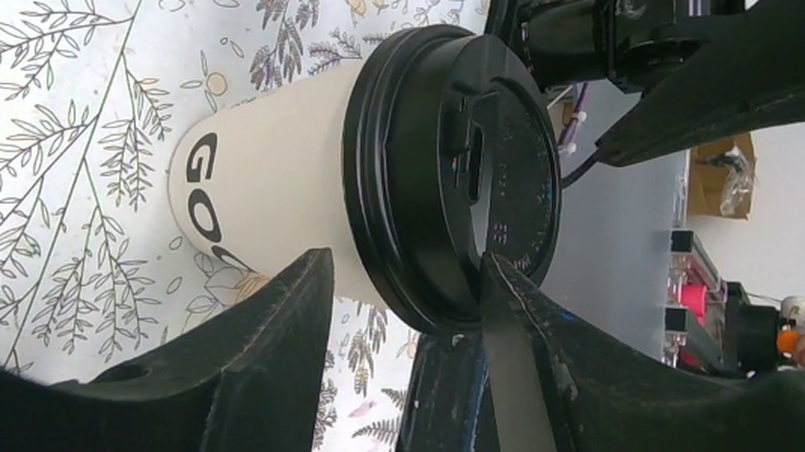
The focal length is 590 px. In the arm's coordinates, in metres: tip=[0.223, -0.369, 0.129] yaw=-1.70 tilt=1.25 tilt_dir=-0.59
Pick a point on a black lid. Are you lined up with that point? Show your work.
Black lid: at (449, 164)
Where the gripper would land, going straight down: (404, 265)
Error right in the picture ≈ -0.003 m
Error up in the picture ≈ 0.023 m
Picture right, in the arm's axes = (cos(yaw), sin(yaw)) = (cos(-1.70), sin(-1.70)) = (-0.129, -0.992)
Picture up, in the arm's axes = (-sin(yaw), cos(yaw)) = (0.992, -0.129)
Move = error right × picture right + error up × picture up = -0.003 × (-0.129, -0.992) + 0.023 × (0.992, -0.129) = (0.023, 0.000) m
Goal = tip + move = (0.223, -0.369) + (0.023, 0.000) = (0.246, -0.369) m
Length of the move = √(0.023² + 0.000²) = 0.023 m
Lined up (within 0.02 m)? 0.023 ≥ 0.02, so no
